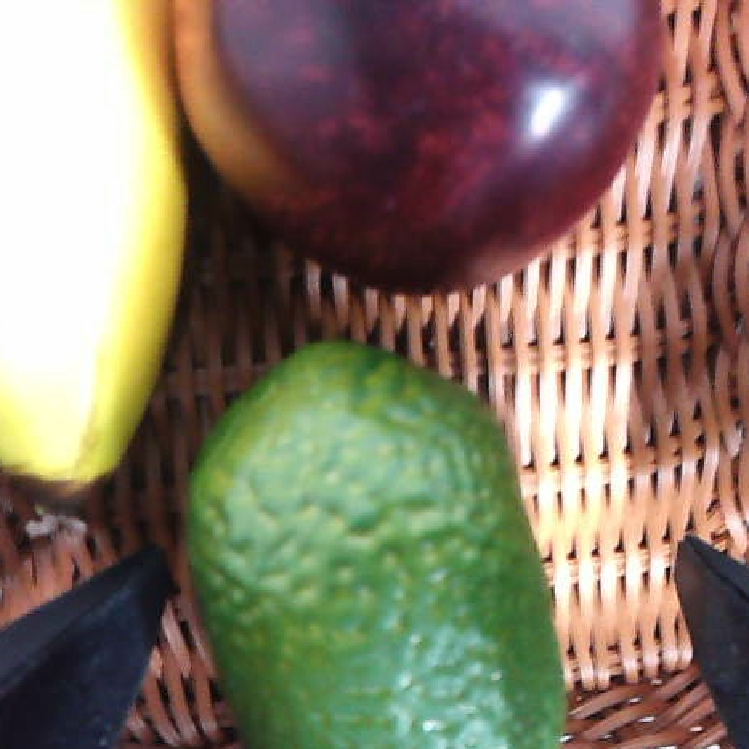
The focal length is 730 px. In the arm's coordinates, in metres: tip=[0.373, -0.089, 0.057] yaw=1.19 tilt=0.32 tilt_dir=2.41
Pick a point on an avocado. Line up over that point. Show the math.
Avocado: at (368, 570)
Where the gripper would land: (430, 560)
Offset right in the picture ≈ -0.012 m
Offset up in the picture ≈ 0.009 m
Picture right, in the arm's axes = (cos(yaw), sin(yaw)) = (cos(1.19), sin(1.19)) = (0.372, 0.928)
Picture up, in the arm's axes = (-sin(yaw), cos(yaw)) = (-0.928, 0.372)
Move = offset right · picture right + offset up · picture up = -0.012 · (0.372, 0.928) + 0.009 · (-0.928, 0.372) = (-0.013, -0.008) m
New position = tip + move = (0.373, -0.089) + (-0.013, -0.008) = (0.360, -0.097) m
Distance to move = √((-0.013)² + (-0.008)²) = 0.015 m
Lined up before the move (within 0.02 m)? 0.015 < 0.02, so yes
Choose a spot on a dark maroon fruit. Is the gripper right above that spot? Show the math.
Dark maroon fruit: at (417, 143)
Where the gripper would land: (430, 560)
Offset right in the picture ≈ -0.005 m
Offset up in the picture ≈ 0.061 m
Picture right, in the arm's axes = (cos(yaw), sin(yaw)) = (cos(1.19), sin(1.19)) = (0.372, 0.928)
Picture up, in the arm's axes = (-sin(yaw), cos(yaw)) = (-0.928, 0.372)
Move = offset right · picture right + offset up · picture up = -0.005 · (0.372, 0.928) + 0.061 · (-0.928, 0.372) = (-0.058, 0.018) m
New position = tip + move = (0.373, -0.089) + (-0.058, 0.018) = (0.315, -0.071) m
Distance to move = √((-0.058)² + 0.018²) = 0.061 m
Lined up (within 0.02 m)? 0.061 ≥ 0.02, so no
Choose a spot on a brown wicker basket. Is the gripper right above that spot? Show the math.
Brown wicker basket: at (706, 364)
Where the gripper would land: (430, 560)
Offset right in the picture ≈ 0.061 m
Offset up in the picture ≈ 0.032 m
Picture right, in the arm's axes = (cos(yaw), sin(yaw)) = (cos(1.19), sin(1.19)) = (0.372, 0.928)
Picture up, in the arm's axes = (-sin(yaw), cos(yaw)) = (-0.928, 0.372)
Move = offset right · picture right + offset up · picture up = 0.061 · (0.372, 0.928) + 0.032 · (-0.928, 0.372) = (-0.007, 0.069) m
New position = tip + move = (0.373, -0.089) + (-0.007, 0.069) = (0.366, -0.020) m
Distance to move = √((-0.007)² + 0.069²) = 0.069 m
Lined up (within 0.02 m)? 0.069 ≥ 0.02, so no
